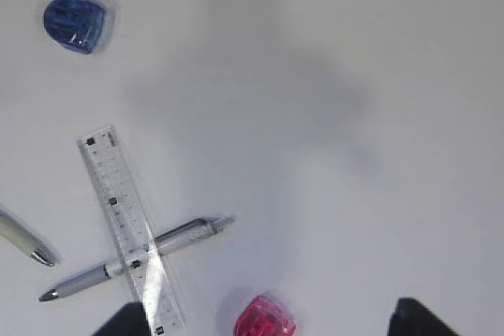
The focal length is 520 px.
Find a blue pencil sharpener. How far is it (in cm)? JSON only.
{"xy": [76, 24], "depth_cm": 38.7}
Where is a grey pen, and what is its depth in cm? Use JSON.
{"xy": [133, 260], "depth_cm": 38.2}
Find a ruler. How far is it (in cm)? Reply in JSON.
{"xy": [129, 227], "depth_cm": 38.7}
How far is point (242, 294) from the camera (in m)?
0.381
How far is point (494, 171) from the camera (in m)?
0.371
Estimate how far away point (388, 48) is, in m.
0.383
